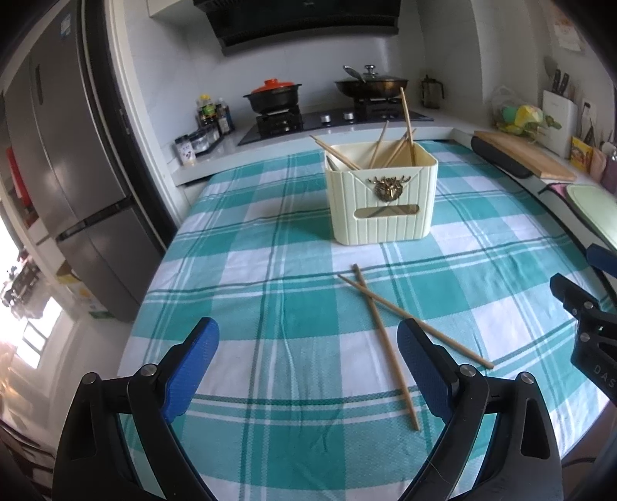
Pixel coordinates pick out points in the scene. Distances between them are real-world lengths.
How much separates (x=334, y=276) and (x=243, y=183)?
0.449 metres

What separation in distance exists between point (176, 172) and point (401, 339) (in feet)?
2.865

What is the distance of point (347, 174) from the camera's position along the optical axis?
0.285m

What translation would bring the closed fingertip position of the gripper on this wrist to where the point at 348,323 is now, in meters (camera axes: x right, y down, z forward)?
(0.049, 0.045, 0.138)

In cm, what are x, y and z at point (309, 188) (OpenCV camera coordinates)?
(0.7, -15.3, 53.4)

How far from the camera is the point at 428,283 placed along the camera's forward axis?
0.284m

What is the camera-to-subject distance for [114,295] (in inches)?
41.85

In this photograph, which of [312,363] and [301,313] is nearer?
[312,363]

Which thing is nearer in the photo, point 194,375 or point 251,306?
point 194,375

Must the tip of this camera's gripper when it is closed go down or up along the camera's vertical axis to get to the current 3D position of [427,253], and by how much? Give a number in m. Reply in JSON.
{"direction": "up", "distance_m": 0.037}

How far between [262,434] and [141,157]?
0.817 m

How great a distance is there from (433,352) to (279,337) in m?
0.214

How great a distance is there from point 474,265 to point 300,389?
290mm

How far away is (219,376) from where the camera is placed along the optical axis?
0.238 metres

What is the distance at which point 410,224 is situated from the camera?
329mm

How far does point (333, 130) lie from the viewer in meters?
0.711

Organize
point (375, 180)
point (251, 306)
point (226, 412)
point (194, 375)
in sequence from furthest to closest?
point (251, 306) > point (375, 180) > point (226, 412) > point (194, 375)

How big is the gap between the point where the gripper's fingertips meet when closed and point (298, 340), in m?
0.147

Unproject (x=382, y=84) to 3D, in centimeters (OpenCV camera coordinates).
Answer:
(28.9, -65.3, 70.4)

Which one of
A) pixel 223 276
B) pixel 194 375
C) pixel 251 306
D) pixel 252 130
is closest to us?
pixel 194 375

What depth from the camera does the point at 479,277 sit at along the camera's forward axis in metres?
0.270

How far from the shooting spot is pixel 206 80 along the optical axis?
0.924 meters

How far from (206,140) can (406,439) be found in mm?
1032

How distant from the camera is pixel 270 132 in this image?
2.719 feet

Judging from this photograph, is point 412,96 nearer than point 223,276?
No

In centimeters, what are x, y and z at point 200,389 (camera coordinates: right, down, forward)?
(-12.4, 15.6, 22.7)

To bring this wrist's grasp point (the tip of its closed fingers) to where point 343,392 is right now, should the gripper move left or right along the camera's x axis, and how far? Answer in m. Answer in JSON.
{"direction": "right", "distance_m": 0.037}
